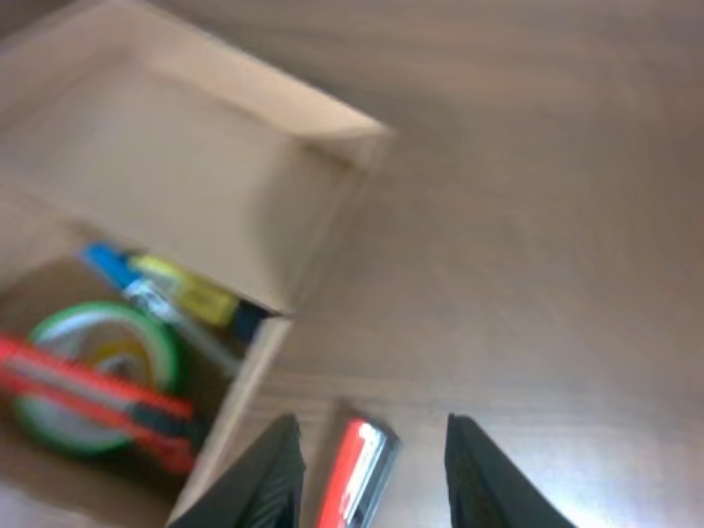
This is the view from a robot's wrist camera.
How far does pixel <468, 181> lie from the point of view of this shot? The camera is 0.39 m from pixel <468, 181>.
Along the camera's viewing axis, how much farther is pixel <502, 443> than pixel <115, 490>? Roughly 0.08 m.
what is distance of pixel <195, 354> to the camera Depth: 0.35 m.
Depth to pixel <401, 360>, please. It's roughly 0.37 m from the lens.
From the camera, how far is pixel <442, 299>? Close to 0.38 m.
depth from camera for pixel <266, 145> I'd say 0.33 m.
